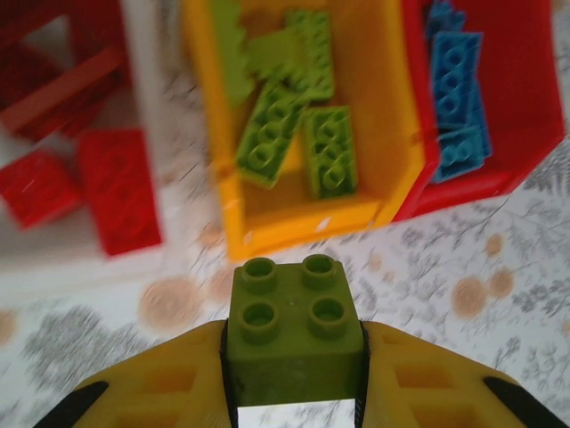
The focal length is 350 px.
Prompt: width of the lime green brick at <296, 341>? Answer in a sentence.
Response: The width of the lime green brick at <296, 341> is 31 millimeters.

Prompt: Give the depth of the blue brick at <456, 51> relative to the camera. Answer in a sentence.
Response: The blue brick at <456, 51> has a depth from the camera of 245 millimeters.

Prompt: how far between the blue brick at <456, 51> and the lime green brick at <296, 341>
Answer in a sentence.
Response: The real-world distance between the blue brick at <456, 51> and the lime green brick at <296, 341> is approximately 251 millimeters.

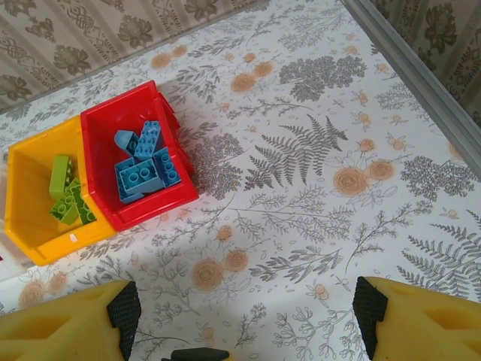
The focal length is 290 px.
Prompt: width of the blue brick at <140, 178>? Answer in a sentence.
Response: The width of the blue brick at <140, 178> is 49 millimeters.

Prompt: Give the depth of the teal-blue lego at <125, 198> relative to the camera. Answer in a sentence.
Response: The teal-blue lego at <125, 198> has a depth from the camera of 409 millimeters.

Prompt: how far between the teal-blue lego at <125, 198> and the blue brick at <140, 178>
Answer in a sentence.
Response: The real-world distance between the teal-blue lego at <125, 198> and the blue brick at <140, 178> is approximately 38 millimeters.

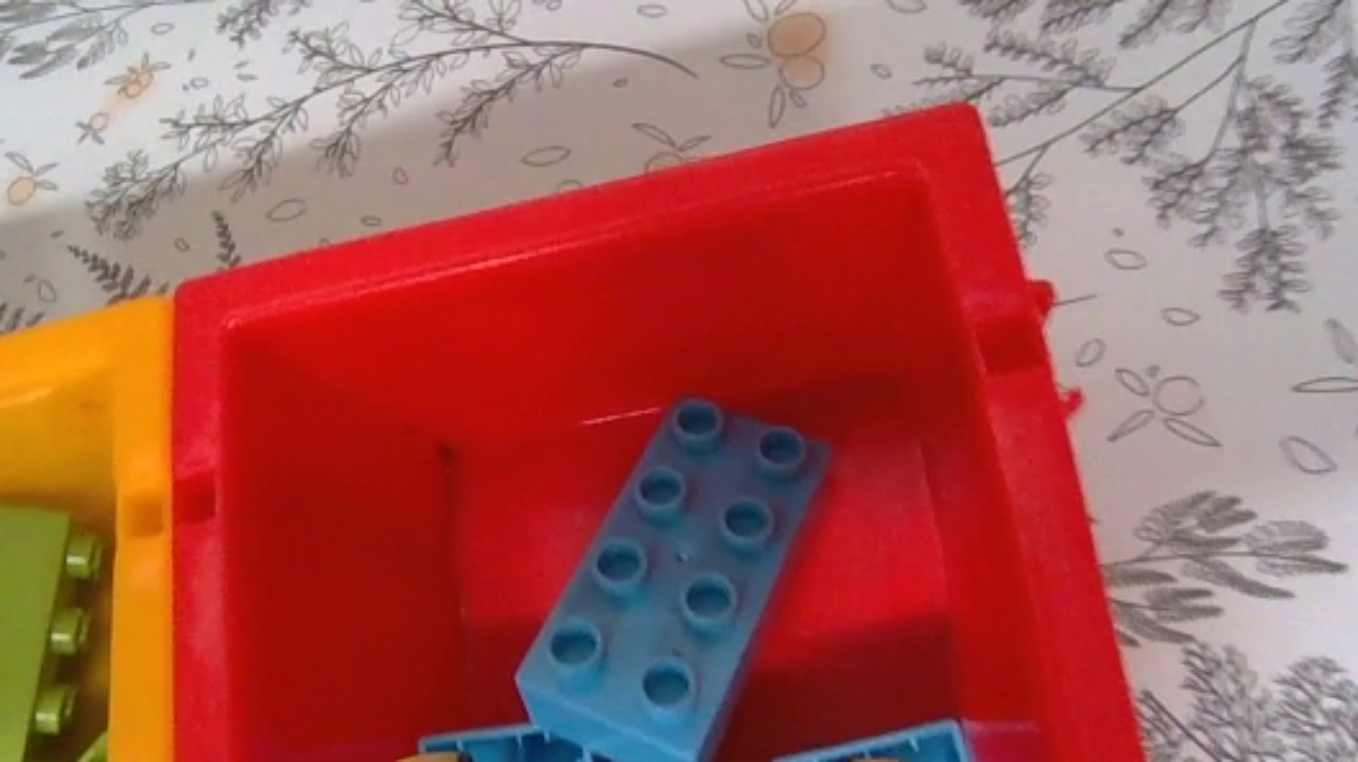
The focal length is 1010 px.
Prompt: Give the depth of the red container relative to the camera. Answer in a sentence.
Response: The red container has a depth from the camera of 184 millimeters.

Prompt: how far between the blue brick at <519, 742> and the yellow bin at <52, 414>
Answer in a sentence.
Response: The real-world distance between the blue brick at <519, 742> and the yellow bin at <52, 414> is approximately 96 millimeters.

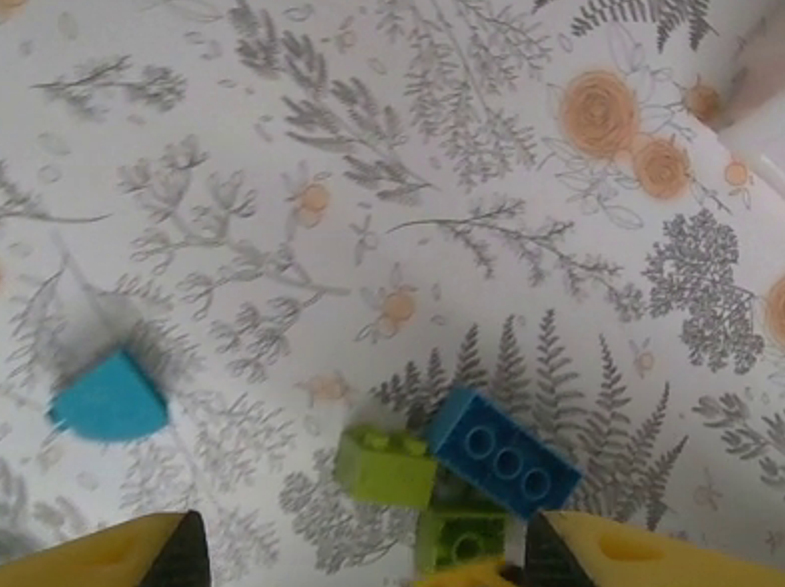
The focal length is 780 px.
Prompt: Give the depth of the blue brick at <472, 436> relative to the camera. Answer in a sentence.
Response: The blue brick at <472, 436> has a depth from the camera of 321 millimeters.

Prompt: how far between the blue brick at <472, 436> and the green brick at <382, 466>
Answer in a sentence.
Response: The real-world distance between the blue brick at <472, 436> and the green brick at <382, 466> is approximately 45 millimeters.

